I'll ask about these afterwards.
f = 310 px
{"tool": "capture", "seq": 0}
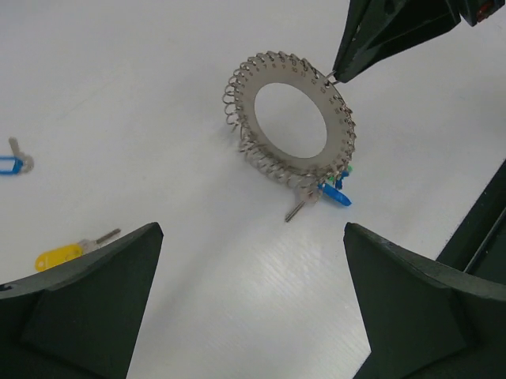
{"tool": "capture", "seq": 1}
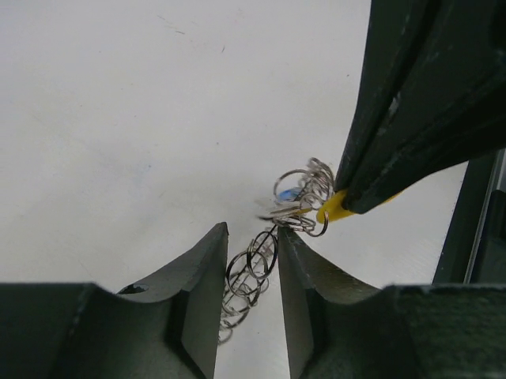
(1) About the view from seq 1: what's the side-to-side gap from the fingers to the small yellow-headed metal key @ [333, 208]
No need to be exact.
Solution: 34 millimeters to the right or so.
